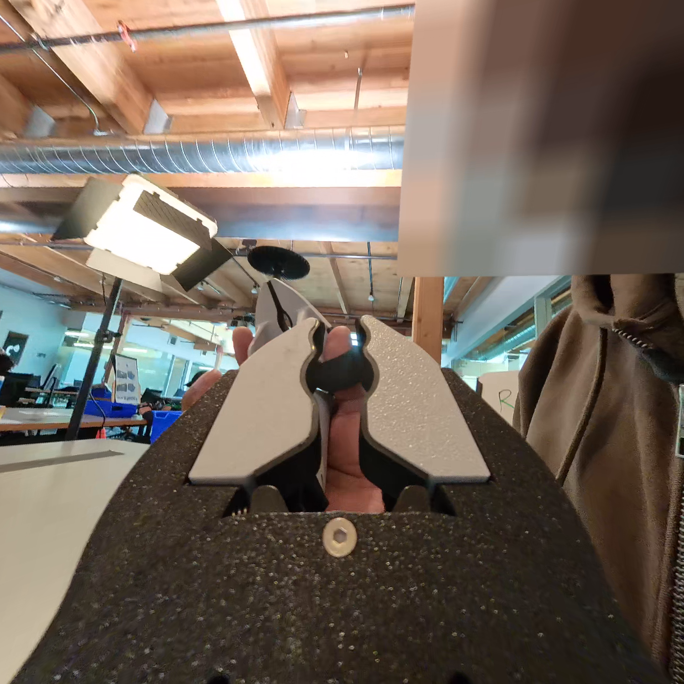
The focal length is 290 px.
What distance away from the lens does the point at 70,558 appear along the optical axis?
238mm

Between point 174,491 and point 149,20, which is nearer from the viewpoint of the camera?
point 174,491

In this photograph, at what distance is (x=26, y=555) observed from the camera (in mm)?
234

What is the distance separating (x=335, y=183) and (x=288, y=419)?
2.66 m

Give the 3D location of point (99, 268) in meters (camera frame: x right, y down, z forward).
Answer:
(-0.620, -0.188, 0.734)

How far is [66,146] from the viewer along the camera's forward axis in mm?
2218

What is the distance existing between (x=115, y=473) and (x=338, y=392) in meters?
0.50

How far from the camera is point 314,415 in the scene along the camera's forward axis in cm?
7.8

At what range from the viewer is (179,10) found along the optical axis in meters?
1.92

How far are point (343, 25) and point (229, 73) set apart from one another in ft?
3.15

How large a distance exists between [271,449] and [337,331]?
13.5cm

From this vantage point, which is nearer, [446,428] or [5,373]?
[446,428]

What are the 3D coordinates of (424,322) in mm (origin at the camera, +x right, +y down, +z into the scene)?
(542, -130, 1887)

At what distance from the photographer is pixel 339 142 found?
1.87 meters

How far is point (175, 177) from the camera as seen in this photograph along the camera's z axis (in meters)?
2.64

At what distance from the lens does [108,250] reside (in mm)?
768

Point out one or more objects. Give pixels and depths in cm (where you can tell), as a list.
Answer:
- white tabletop (55, 499): 34.5 cm
- brown jacket (592, 407): 20.7 cm
- white handle (266, 307): 21.4 cm
- stand (148, 226)

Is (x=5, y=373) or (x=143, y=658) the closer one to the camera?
(x=143, y=658)
